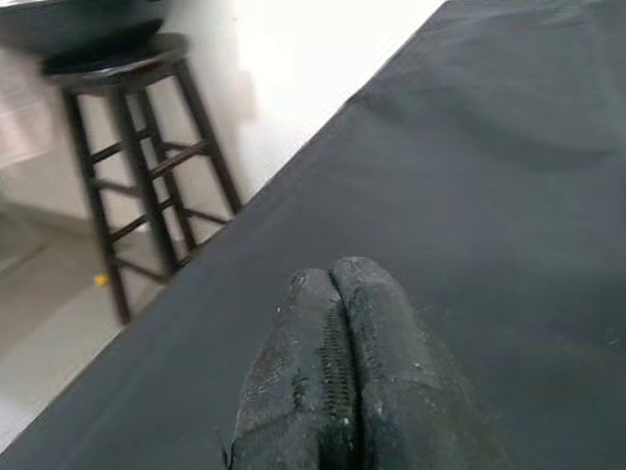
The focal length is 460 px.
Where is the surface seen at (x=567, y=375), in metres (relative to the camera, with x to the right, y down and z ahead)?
(0.104, 0.057, 0.188)

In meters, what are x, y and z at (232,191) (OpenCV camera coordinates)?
(-0.171, -0.092, 0.987)

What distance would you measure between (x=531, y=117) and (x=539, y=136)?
2.9 centimetres

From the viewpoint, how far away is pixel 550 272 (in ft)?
0.772

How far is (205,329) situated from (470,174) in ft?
0.654

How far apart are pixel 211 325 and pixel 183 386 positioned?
0.116ft

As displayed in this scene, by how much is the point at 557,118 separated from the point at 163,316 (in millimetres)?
319

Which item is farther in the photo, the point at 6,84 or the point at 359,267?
the point at 6,84

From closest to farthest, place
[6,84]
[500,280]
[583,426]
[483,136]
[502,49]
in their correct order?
1. [583,426]
2. [500,280]
3. [483,136]
4. [502,49]
5. [6,84]

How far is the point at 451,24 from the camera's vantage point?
0.586 metres

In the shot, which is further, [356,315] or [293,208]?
[293,208]

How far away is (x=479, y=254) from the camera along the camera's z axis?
0.250m

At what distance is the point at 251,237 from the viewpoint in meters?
0.280

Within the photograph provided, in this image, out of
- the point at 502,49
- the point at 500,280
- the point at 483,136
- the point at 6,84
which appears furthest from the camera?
the point at 6,84

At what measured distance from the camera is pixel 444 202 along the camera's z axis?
288 millimetres

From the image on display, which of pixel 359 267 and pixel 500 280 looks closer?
pixel 359 267

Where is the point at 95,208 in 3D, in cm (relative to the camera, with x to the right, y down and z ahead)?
(-44.6, -5.3, 93.7)

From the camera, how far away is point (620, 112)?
34.5 cm

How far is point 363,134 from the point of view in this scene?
36.3 centimetres

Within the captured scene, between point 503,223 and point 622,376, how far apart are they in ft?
0.350

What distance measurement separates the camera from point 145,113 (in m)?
0.950

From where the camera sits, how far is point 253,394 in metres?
0.064

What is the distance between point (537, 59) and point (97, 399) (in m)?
0.484
